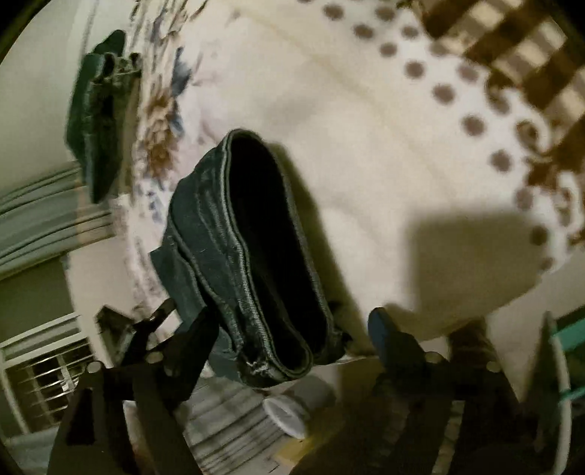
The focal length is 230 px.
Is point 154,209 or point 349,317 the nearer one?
point 349,317

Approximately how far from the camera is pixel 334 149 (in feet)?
0.329

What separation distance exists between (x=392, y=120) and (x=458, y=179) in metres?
0.036

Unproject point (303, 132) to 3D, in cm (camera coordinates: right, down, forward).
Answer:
(0.5, -5.2, 10.6)

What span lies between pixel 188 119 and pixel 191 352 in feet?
0.590

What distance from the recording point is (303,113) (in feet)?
0.334

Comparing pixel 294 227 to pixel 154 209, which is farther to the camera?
pixel 154 209

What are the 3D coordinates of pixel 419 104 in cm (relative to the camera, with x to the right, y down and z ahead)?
(4.9, -5.3, 6.9)

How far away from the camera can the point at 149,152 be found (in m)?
0.276

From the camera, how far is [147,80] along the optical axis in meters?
0.244

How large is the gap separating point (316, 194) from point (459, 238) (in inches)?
2.80

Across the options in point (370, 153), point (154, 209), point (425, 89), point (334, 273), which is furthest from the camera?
point (154, 209)

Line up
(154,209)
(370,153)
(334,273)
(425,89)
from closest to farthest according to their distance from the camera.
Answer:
(425,89)
(370,153)
(334,273)
(154,209)

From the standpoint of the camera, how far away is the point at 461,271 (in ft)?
0.256

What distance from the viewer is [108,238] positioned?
1.465 meters

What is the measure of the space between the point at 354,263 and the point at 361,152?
55 millimetres

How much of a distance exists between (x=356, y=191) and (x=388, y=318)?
0.202ft

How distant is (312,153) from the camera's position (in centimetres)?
10.7

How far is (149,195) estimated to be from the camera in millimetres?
323

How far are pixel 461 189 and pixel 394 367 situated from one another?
0.233 ft

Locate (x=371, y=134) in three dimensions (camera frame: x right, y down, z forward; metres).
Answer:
(0.033, -0.044, 0.087)

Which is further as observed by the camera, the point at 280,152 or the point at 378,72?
the point at 280,152

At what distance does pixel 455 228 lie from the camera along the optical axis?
0.076 m
